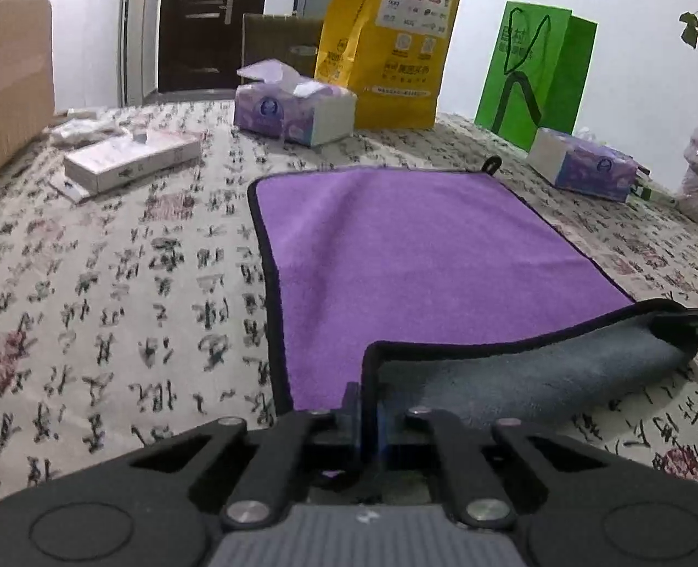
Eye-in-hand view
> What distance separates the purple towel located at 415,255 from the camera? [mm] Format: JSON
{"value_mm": 291}
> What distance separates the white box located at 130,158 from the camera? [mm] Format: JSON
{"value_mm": 347}
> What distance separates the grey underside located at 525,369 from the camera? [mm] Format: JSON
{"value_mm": 192}
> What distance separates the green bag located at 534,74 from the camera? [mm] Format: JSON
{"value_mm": 579}
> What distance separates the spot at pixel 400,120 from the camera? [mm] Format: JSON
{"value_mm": 592}
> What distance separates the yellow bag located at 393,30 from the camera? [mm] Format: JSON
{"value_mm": 474}
